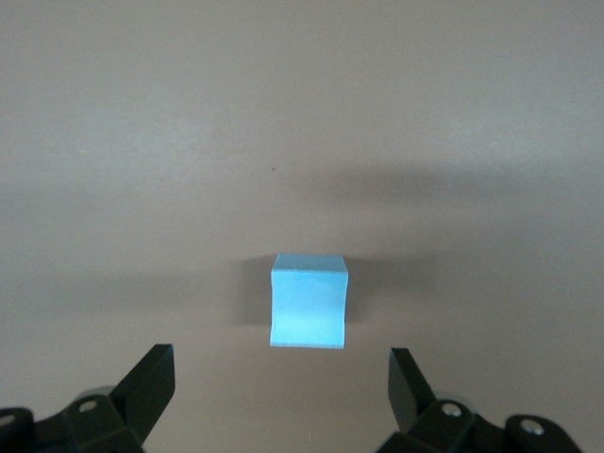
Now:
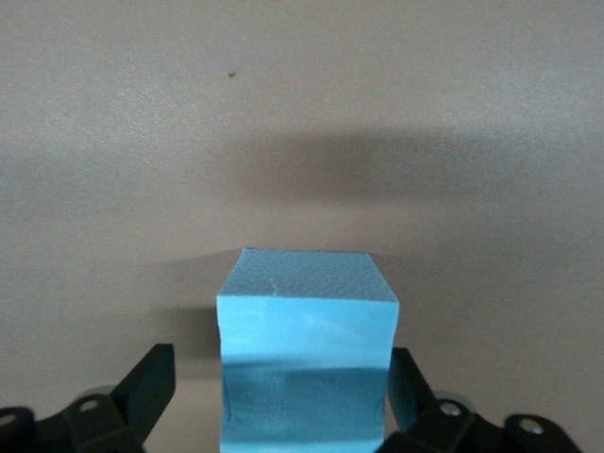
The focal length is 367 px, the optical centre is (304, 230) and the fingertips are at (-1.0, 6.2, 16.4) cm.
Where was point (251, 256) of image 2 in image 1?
[282, 256]
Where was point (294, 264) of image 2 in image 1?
[304, 260]
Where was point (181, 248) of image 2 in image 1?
[246, 253]
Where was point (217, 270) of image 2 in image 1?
[265, 264]
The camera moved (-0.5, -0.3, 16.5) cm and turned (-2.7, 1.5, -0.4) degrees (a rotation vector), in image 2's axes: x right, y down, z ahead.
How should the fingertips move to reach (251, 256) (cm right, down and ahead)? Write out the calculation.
Same point in image 1: (282, 256)
Lens distortion: small
Corrected for the turn = (282, 256) rotated by (2.7, -1.5, 0.4) degrees = (272, 239)
Shift in x = 272 - 251 = 21 px
Pixels from centre = 272 - 304 = -32 px
Depth = (focal length × move right - pixels from centre × move ahead) / shift = (367 × (-0.5) - (-32) × 16.5) / 21 = (-183.5 - (-528)) / 21 = 344.5 / 21 = 16.4 cm
Right of the camera = (x - centre x) × depth / focal length = (251 - 304) × 16.4 / 367 = -2.4 cm
Down from the camera = (y - centre y) × depth / focal length = (256 - 230) × 16.4 / 367 = 1.2 cm
From the fingertips = (right, down, depth) - fingertips = (-2.4, 1.2, 16.4) - (-1.0, 6.2, 16.4) = (-1.4, -5.0, 0.0) cm
Between the fingers? no
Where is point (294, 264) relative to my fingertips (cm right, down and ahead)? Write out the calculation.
Same point in image 1: (304, 260)
Lens distortion: small
Corrected for the turn = (304, 260) rotated by (2.7, -1.5, 0.4) degrees = (294, 243)
Shift in y = 243 - 264 = -21 px
Pixels from centre = 243 - 230 = 13 px
Depth = (focal length × move down - pixels from centre × move ahead) / shift = (367 × (-0.3) - 13 × 16.5) / (-21) = (-110.1 - 214.5) / (-21) = -324.6 / (-21) = 15.5 cm
Right of the camera = (x - centre x) × depth / focal length = (294 - 304) × 15.5 / 367 = -0.4 cm
Down from the camera = (y - centre y) × depth / focal length = (264 - 230) × 15.5 / 367 = 1.4 cm
From the fingertips = (right, down, depth) - fingertips = (-0.4, 1.4, 15.5) - (-1.0, 6.2, 16.4) = (0.6, -4.8, -0.9) cm
Between the fingers? no
